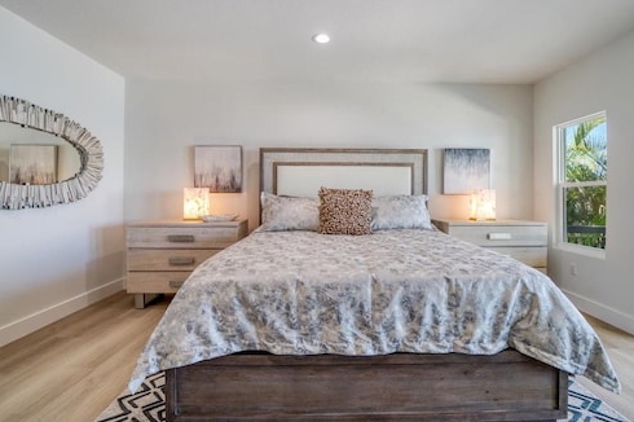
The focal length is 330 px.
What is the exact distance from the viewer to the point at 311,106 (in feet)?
12.2

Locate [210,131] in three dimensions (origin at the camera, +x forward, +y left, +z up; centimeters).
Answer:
(375, 119, 91)

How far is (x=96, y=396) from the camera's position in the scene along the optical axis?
74.1 inches

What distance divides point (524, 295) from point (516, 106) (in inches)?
118

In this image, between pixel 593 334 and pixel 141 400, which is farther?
pixel 141 400

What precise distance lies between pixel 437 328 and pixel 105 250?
340cm

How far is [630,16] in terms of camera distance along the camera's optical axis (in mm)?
2196

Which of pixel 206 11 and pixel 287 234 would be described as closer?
pixel 206 11

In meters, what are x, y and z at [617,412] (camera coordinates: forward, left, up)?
(1.63, -1.49, -0.99)

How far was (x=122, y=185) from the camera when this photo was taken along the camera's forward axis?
3.77 meters

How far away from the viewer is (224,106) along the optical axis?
3.73m

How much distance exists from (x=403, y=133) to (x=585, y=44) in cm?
175

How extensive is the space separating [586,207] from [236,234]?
11.1ft

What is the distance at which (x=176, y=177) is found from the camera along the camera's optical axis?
379cm

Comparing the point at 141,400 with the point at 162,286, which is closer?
the point at 141,400

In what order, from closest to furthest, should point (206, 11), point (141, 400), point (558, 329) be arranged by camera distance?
point (558, 329) → point (141, 400) → point (206, 11)

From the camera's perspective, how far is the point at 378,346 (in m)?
1.50

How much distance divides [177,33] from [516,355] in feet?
10.1

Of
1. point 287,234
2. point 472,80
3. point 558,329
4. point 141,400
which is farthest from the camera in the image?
point 472,80

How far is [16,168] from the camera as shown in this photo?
2552 millimetres

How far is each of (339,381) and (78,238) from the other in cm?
289

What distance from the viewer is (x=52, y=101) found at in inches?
112

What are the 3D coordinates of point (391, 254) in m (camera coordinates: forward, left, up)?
(1.95, -0.44, -0.25)
